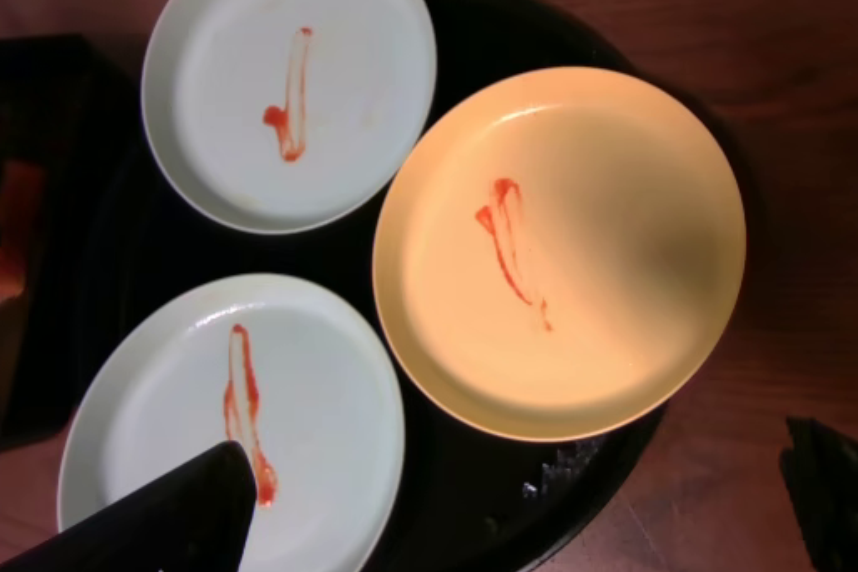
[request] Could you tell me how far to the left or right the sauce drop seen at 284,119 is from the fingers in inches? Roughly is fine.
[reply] 5 inches left
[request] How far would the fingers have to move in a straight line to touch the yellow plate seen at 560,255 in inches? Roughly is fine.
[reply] 7 inches
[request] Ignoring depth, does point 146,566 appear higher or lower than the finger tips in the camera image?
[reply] lower
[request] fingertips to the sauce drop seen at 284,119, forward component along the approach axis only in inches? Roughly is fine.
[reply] 10 inches
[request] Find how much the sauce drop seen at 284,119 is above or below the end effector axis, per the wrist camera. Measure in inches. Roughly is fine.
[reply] 1 inch up
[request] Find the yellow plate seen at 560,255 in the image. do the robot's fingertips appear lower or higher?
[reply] lower
